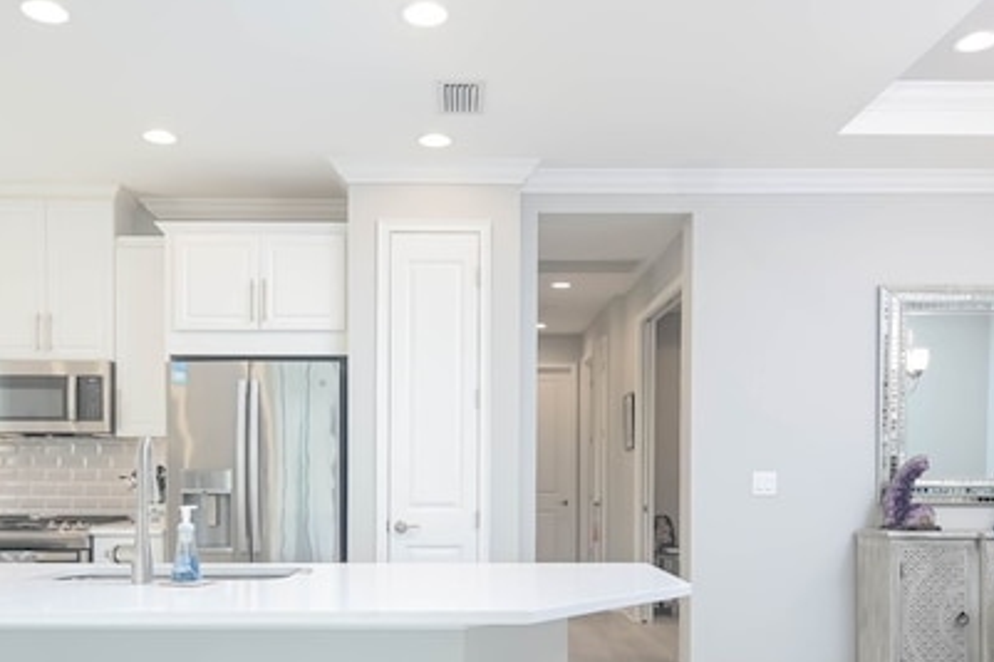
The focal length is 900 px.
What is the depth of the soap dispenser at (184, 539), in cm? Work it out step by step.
Endpoints: (186, 505), (186, 583)
True size ≈ 20.5 cm
Size in pixels = 583 - 505 = 78 px
Distance = focal length · true size / size in pixels = 900 · 20.5 / 78 = 236.5 cm
